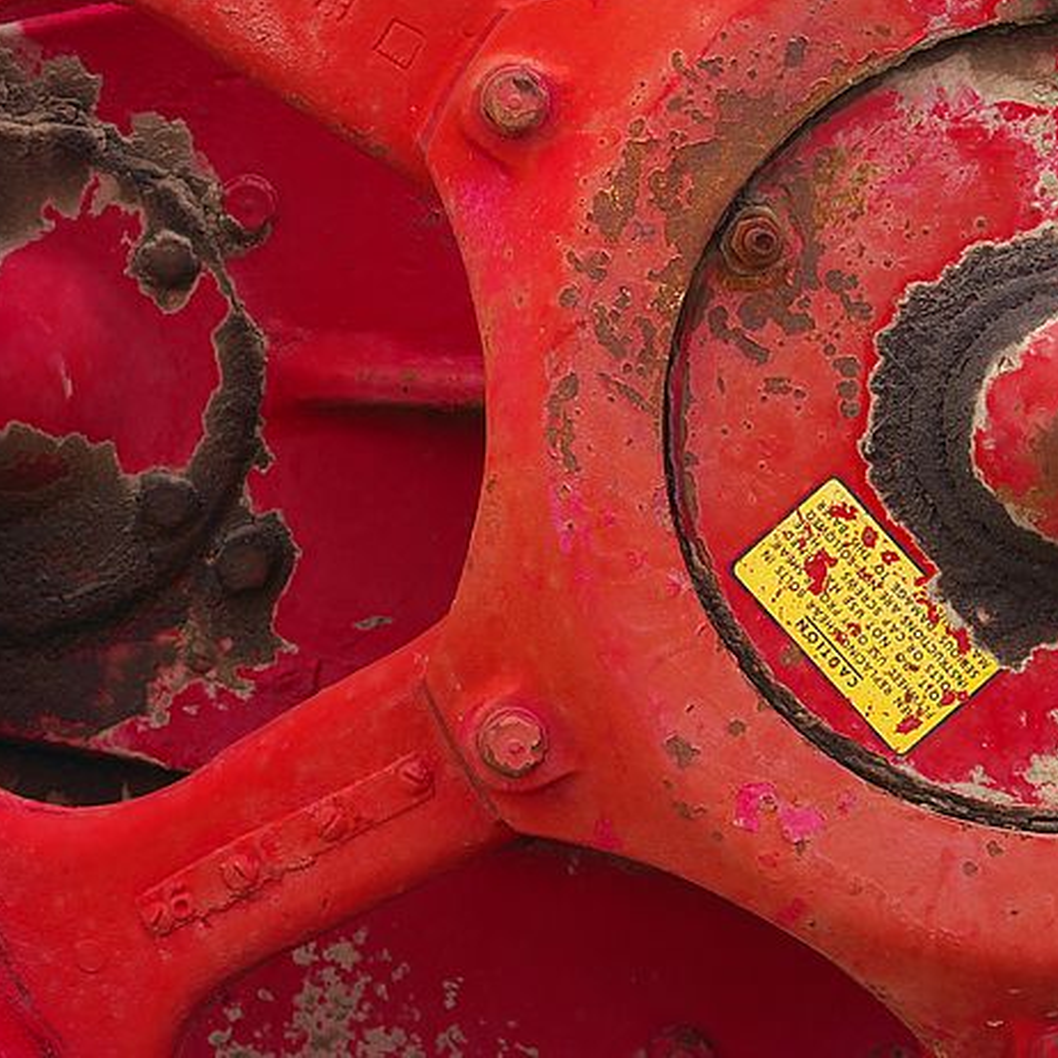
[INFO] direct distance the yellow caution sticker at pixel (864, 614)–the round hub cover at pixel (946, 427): 0.052 metres
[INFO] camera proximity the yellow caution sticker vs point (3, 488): The yellow caution sticker
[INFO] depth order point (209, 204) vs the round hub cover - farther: Point (209, 204)
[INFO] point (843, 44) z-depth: 0.795 metres
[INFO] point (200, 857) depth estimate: 0.832 metres
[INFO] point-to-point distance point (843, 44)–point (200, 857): 0.268 metres
